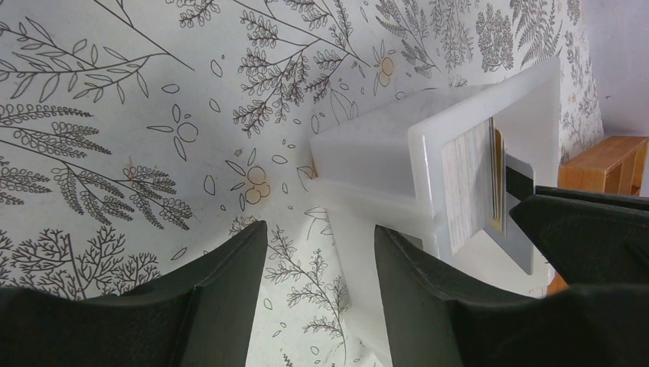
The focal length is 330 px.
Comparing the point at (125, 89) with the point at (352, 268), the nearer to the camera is the point at (125, 89).
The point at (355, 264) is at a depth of 184 mm.
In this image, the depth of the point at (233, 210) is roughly 152 mm.
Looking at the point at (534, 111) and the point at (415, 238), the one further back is the point at (534, 111).
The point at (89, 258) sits 119 mm from the camera.
